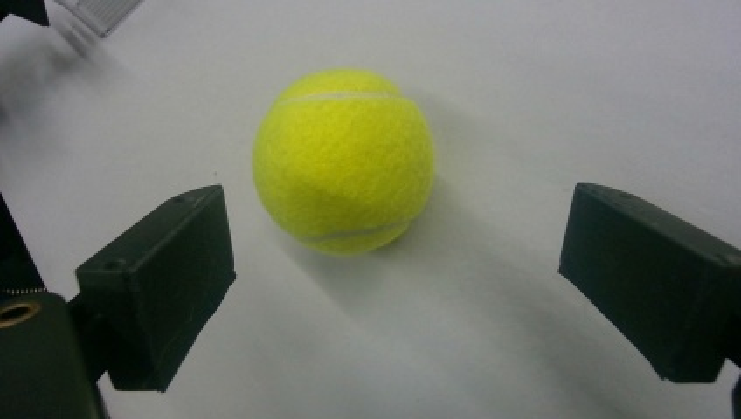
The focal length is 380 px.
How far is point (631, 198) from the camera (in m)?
0.081
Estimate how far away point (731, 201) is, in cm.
12.1
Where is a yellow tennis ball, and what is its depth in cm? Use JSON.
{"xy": [343, 159], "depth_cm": 10.9}
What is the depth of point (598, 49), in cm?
16.0
